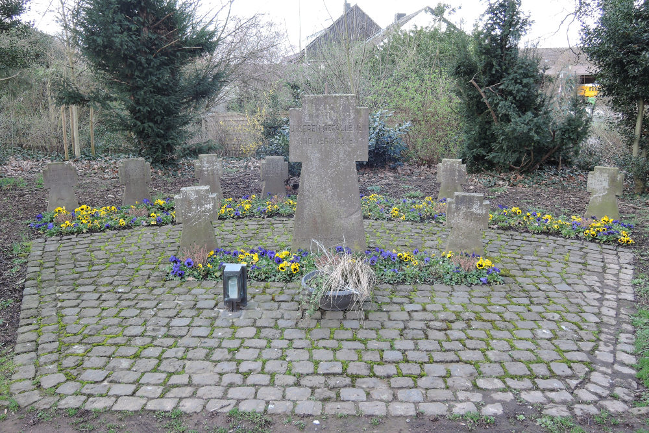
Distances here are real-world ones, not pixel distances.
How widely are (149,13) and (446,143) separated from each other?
866 centimetres

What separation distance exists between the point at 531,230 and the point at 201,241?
5.27 m

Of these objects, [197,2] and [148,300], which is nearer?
[148,300]

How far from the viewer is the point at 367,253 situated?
5.79m

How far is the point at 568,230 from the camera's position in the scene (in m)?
7.13

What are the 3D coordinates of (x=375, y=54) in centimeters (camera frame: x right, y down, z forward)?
(175, -556, 1519)

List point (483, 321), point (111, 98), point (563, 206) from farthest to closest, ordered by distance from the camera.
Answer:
1. point (111, 98)
2. point (563, 206)
3. point (483, 321)

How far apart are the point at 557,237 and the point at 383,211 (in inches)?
113

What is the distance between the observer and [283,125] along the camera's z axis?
12.3m

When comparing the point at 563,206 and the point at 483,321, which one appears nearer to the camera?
the point at 483,321

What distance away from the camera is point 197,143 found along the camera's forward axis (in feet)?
40.9

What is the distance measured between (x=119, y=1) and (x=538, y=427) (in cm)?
1178

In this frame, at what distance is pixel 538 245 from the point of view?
6.72 meters

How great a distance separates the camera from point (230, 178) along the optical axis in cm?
1142

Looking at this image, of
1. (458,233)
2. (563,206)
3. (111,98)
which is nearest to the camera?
(458,233)

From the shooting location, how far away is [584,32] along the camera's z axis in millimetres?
10000

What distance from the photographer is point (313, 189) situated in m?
5.88

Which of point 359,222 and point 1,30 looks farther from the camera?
point 1,30

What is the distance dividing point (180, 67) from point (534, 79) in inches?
352

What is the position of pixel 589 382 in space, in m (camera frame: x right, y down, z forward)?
(2.15, 1.35, 3.60)

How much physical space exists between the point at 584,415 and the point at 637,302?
248 centimetres

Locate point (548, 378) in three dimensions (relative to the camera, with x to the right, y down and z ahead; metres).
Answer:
(1.83, 1.33, 3.62)

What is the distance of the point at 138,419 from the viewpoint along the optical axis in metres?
3.16
